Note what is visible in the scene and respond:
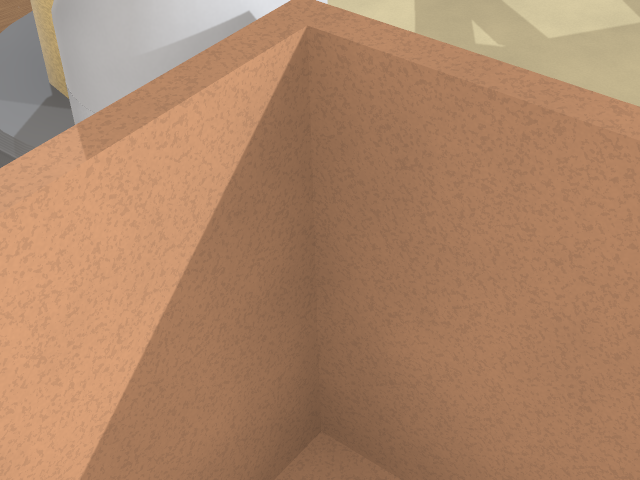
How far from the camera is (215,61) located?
0.553 feet

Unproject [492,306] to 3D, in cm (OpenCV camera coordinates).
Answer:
(3.3, 1.3, 18.7)

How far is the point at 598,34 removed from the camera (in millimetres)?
424

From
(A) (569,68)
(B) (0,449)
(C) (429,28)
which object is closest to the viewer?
(B) (0,449)

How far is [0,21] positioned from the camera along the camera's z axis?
73.69 inches

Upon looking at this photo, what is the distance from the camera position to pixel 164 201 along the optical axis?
16.5cm

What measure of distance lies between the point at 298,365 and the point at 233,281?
0.044 meters

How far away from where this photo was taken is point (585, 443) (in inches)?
7.51

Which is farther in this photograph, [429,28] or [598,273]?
[429,28]

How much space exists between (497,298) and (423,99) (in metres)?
0.042

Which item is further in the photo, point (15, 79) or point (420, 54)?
point (15, 79)

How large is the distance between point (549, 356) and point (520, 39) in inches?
10.46

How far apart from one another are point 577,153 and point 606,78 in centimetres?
25.7

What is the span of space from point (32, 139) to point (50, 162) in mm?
168

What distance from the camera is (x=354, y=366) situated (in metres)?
0.227

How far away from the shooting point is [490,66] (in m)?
0.165

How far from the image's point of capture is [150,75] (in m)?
0.193

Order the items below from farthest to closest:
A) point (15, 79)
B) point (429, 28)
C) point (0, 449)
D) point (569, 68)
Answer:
point (429, 28) > point (569, 68) > point (15, 79) > point (0, 449)

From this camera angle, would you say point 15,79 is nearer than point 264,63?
No

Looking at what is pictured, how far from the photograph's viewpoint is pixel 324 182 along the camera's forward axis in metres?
0.199

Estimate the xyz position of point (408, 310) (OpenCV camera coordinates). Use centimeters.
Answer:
(1.9, 1.5, 20.4)

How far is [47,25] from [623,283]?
21.6 centimetres

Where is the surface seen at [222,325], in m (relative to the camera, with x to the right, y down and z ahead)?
(-0.020, 0.017, 0.195)
